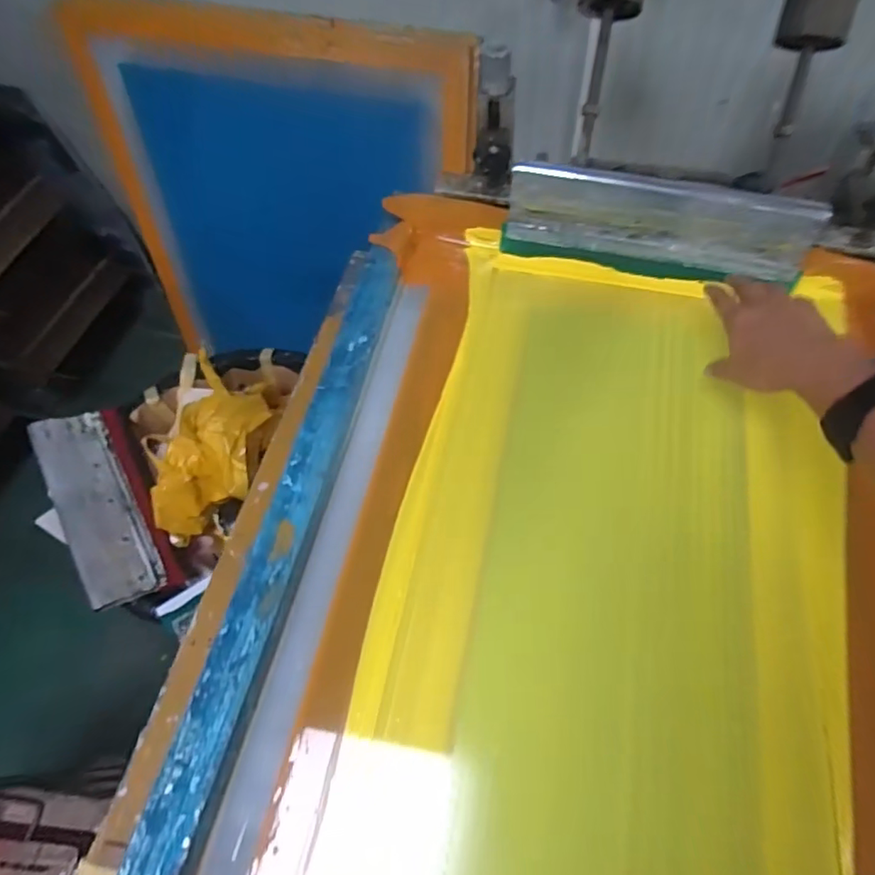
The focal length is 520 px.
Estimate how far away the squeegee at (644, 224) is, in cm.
61.5
